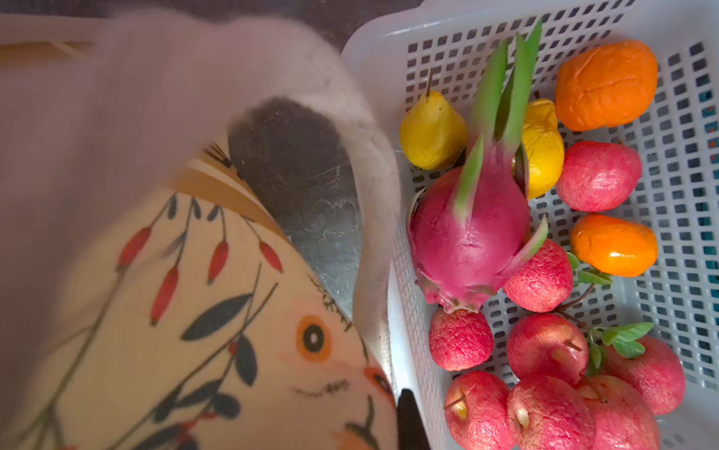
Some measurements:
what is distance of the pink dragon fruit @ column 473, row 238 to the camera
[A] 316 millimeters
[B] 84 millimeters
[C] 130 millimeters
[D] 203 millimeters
D
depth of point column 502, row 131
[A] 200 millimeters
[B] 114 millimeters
A
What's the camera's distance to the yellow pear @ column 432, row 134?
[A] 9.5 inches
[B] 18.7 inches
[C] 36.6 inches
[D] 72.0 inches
A
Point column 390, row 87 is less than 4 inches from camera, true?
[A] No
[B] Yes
A
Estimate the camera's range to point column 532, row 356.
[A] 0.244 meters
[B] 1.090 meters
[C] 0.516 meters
A
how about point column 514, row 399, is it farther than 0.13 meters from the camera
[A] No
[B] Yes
B
